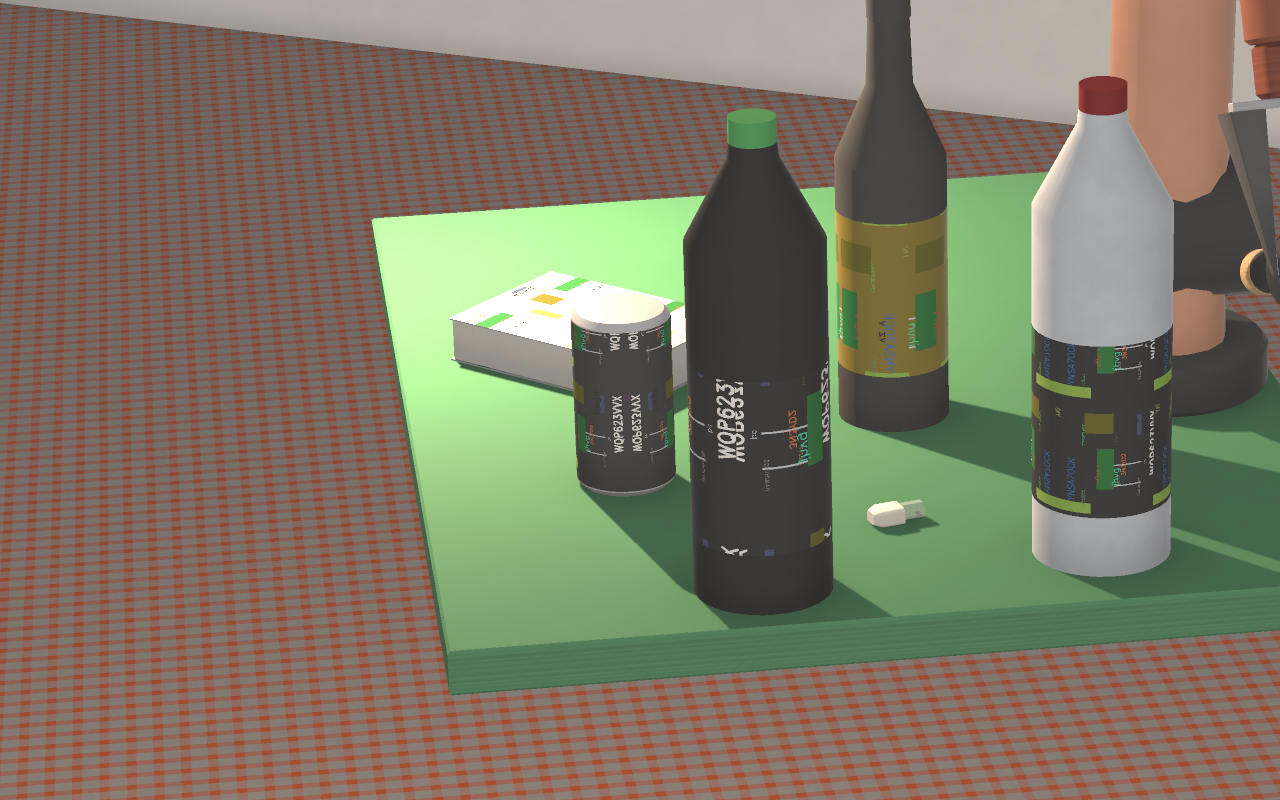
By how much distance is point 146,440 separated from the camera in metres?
5.531

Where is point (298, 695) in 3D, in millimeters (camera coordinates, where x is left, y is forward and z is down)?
(369, 4828, 319)

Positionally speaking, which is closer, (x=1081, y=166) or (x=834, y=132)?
(x=1081, y=166)

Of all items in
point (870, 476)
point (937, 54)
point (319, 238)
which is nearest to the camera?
point (870, 476)

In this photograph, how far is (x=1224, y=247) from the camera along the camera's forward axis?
3034mm

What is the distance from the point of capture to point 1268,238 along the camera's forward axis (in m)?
2.774

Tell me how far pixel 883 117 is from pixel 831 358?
0.843 feet

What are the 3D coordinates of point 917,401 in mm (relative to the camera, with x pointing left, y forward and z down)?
(-189, 3045, 1)

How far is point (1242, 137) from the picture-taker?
2.762 m

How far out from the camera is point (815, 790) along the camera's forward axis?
15.006 feet

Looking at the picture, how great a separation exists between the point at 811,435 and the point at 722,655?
0.147 m

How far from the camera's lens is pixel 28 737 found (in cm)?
475.3

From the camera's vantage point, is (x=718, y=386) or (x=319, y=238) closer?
(x=718, y=386)

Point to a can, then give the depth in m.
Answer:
(623,394), 2.930 m

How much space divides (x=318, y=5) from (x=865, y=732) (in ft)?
8.790

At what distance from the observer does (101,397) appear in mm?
5673

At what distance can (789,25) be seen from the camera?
671.7 cm

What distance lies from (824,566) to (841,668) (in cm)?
206.8
